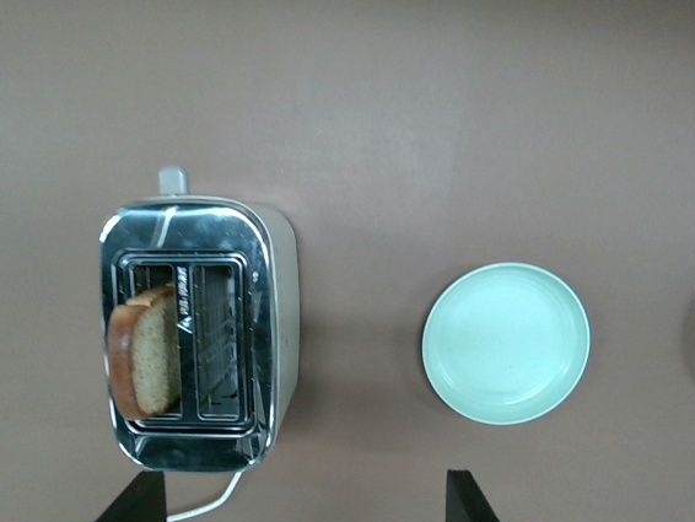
Operator: Would you agree or disagree with calling it a mistake to say the toaster is right of the gripper from the camera's view?
Robot: agree
Operator: Suppose a robot drags the toaster a little to the left. Relative to the image, is that away from the centre or toward the centre?
Robot: away from the centre
